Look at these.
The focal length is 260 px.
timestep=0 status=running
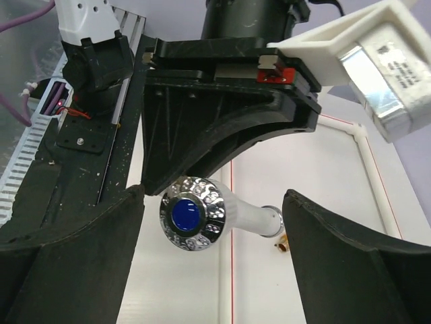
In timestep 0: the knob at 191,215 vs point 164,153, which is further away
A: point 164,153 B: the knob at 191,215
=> A
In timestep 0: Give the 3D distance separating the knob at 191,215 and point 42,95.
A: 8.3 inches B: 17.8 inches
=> B
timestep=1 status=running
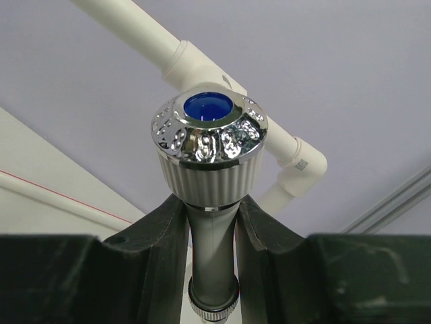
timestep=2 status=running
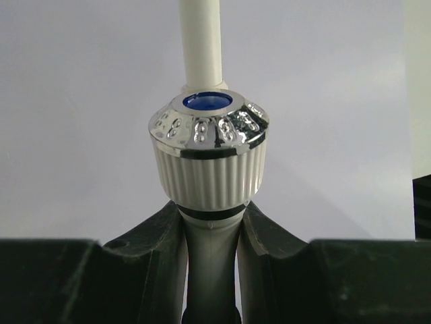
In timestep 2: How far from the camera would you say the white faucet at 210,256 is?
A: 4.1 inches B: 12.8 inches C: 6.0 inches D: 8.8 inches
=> A
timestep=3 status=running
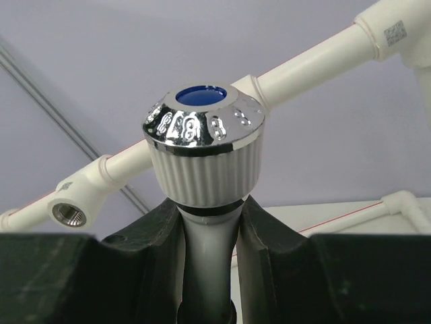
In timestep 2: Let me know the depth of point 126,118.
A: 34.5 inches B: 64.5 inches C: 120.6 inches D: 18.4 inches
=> D
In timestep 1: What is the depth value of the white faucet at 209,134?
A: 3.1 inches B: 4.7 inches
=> A
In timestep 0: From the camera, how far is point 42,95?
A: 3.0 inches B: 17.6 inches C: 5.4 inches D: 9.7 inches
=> B
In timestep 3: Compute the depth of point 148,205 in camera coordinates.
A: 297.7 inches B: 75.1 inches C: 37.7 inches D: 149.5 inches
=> C
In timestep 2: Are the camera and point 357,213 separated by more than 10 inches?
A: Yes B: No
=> A
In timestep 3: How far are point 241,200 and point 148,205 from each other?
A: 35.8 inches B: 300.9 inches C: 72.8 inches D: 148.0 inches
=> A
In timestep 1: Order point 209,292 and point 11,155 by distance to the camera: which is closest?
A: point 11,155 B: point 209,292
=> B
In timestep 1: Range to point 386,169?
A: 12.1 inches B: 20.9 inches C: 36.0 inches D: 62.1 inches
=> B
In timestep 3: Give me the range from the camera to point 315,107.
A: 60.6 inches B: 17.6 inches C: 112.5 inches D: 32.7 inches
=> B
